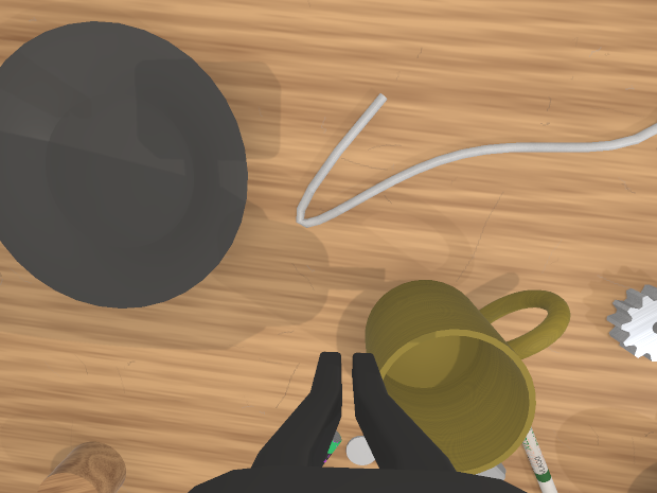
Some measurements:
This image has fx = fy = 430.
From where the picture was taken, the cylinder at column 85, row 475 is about 278 millimeters away.
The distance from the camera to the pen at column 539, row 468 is 284 millimeters.
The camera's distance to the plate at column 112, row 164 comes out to 264 millimeters.
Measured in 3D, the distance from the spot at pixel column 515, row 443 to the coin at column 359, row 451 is 124 millimeters.
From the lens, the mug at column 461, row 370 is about 279 millimeters away.
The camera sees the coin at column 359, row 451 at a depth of 296 millimeters.
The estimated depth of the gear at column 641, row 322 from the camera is 256 millimeters.
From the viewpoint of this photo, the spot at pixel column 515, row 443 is 202 millimeters away.
